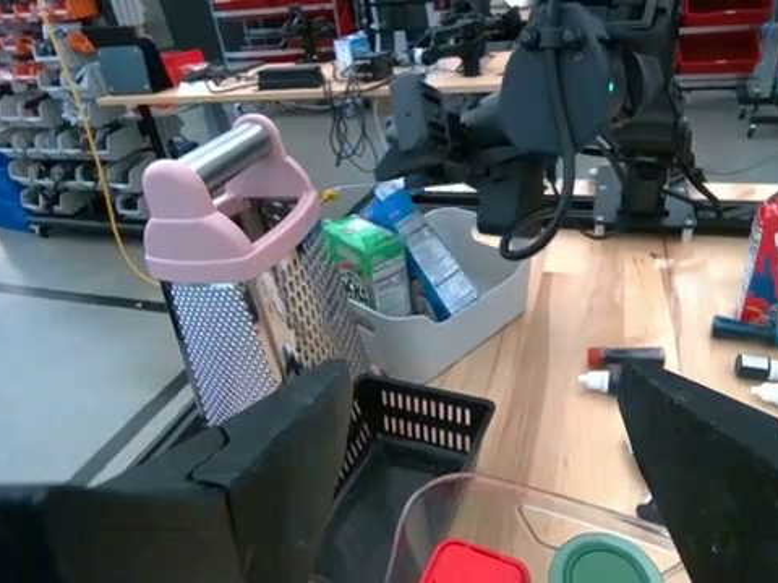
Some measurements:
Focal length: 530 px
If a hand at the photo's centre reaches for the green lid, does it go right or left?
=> Right
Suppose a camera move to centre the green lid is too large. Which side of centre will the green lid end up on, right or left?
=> Left
